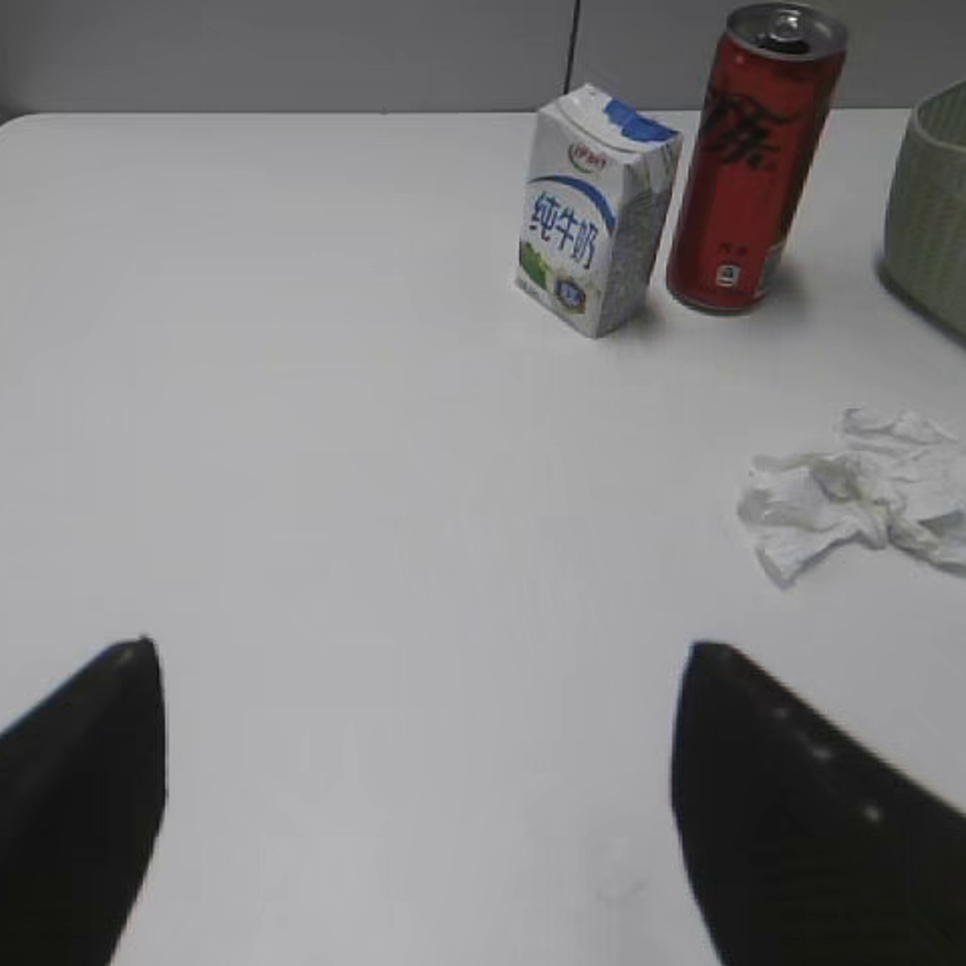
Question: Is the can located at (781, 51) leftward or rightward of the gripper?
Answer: Right.

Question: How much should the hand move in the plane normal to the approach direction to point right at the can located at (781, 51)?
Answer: Right 162 millimeters; up 85 millimeters.

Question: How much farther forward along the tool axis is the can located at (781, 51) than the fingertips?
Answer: 369 millimeters.

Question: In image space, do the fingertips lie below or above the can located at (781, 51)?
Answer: Below.

